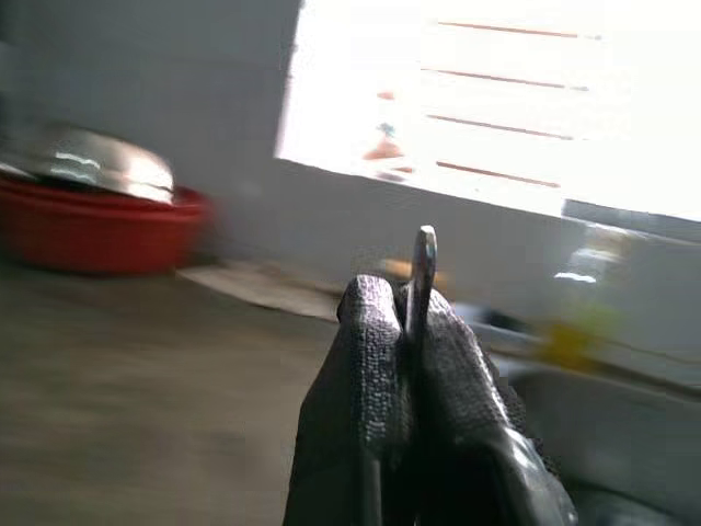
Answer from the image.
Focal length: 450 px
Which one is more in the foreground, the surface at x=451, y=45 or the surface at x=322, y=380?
The surface at x=322, y=380.
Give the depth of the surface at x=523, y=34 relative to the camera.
30.8 inches.
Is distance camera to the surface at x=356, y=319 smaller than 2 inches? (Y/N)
N.
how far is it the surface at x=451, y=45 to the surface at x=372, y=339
34.2 inches.
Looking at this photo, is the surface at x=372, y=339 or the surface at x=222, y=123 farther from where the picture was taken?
The surface at x=222, y=123.
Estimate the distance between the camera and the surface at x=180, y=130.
33.9 inches.
